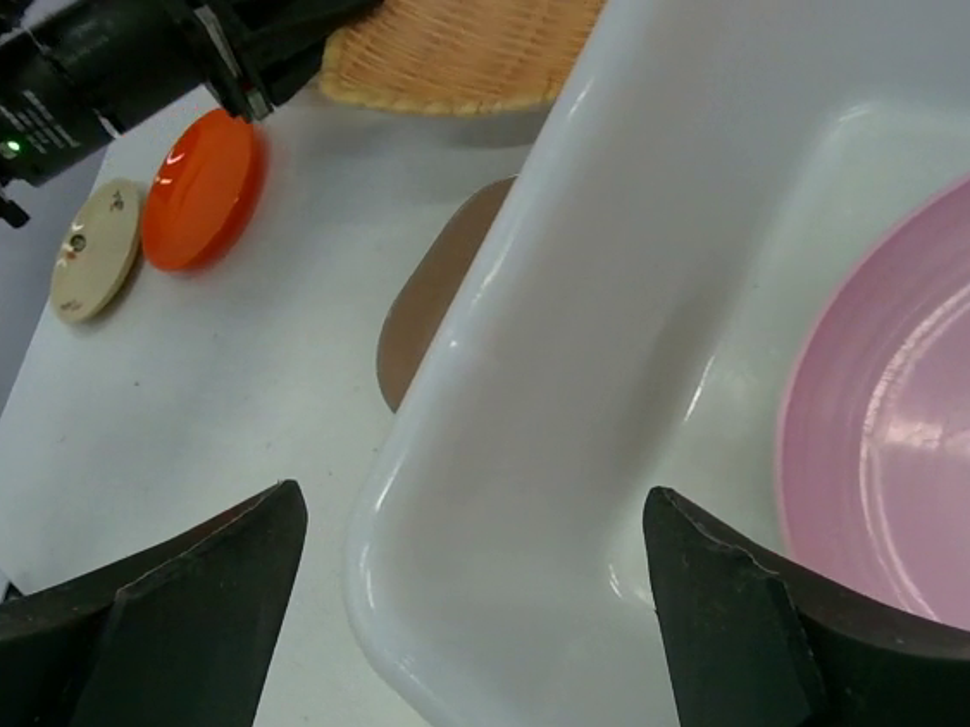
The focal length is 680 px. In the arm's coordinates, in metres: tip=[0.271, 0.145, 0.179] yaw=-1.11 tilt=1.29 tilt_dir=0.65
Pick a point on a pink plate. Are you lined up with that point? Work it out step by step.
Pink plate: pixel (932, 448)
Spot straight below the gripper: (700, 577)
Offset right in the picture ≈ 0.089 m
Offset up in the picture ≈ 0.032 m
Picture right, in the arm's axes = (cos(yaw), sin(yaw)) = (cos(-1.11), sin(-1.11)) = (0.445, -0.896)
Picture up, in the arm's axes = (-sin(yaw), cos(yaw)) = (0.896, 0.445)
Move = offset right * picture right + offset up * picture up = 0.089 * (0.445, -0.896) + 0.032 * (0.896, 0.445) = (0.068, -0.066) m
Goal = tip + move = (0.271, 0.145) + (0.068, -0.066) = (0.339, 0.079) m
Distance to move = sqrt(0.068^2 + (-0.066)^2) = 0.095 m
Lined up (within 0.02 m)? 0.095 >= 0.02, so no
